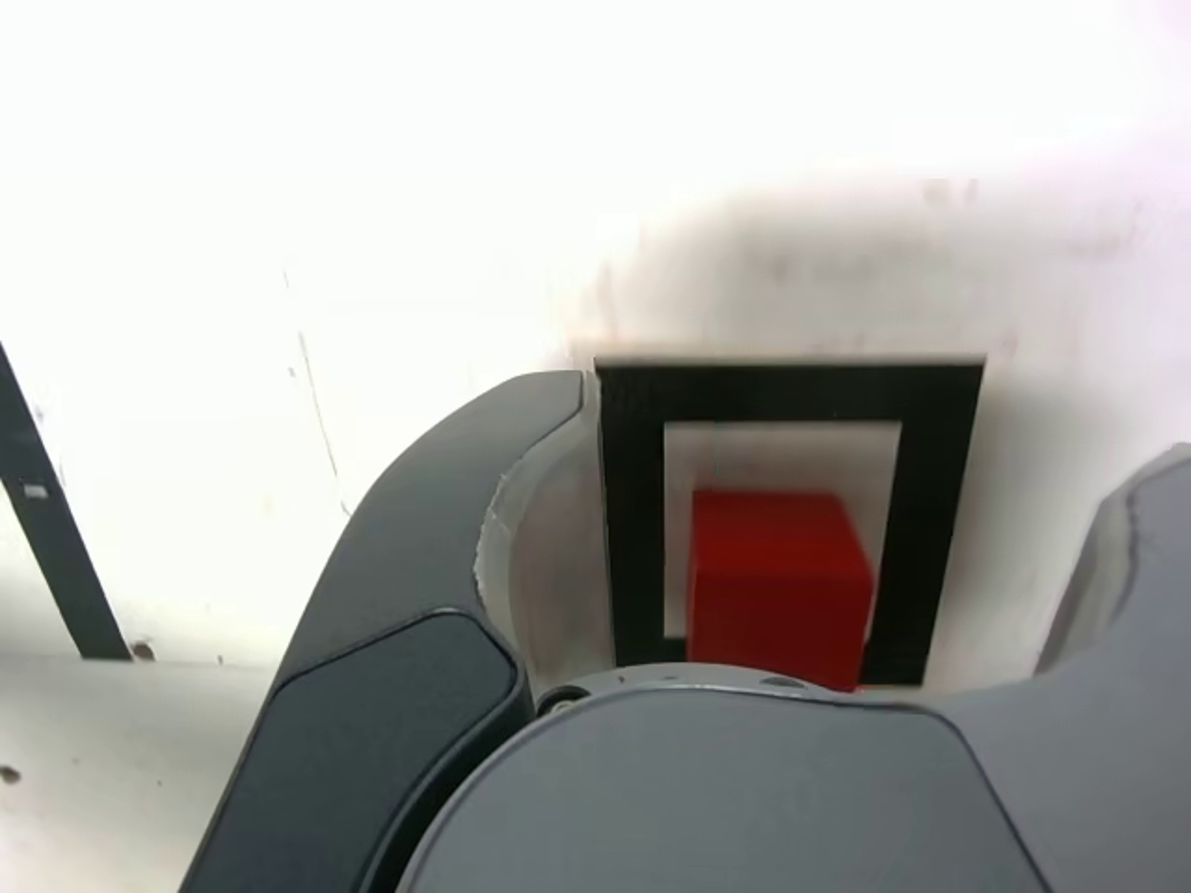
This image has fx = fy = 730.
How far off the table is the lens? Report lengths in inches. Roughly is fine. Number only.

7

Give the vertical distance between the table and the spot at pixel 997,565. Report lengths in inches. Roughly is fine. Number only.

0

